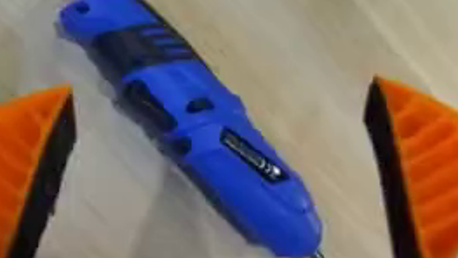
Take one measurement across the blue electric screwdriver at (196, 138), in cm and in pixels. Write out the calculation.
True size ~ 5.3 cm
Endpoints: (172, 161), (240, 98)
Size in the image = sqrt((240 - 172)**2 + (161 - 98)**2) = 93 px
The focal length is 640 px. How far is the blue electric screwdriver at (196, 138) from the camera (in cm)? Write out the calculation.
Distance from the camera = focal length * true size / size in the image = 640 * 5.3 / 93 = 36.5 cm
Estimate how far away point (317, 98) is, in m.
0.46
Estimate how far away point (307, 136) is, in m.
0.45
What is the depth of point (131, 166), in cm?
37.0
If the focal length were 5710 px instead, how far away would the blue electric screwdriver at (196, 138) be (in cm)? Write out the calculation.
Distance from the camera = focal length * true size / size in the image = 5710 * 5.3 / 93 = 325.4 cm
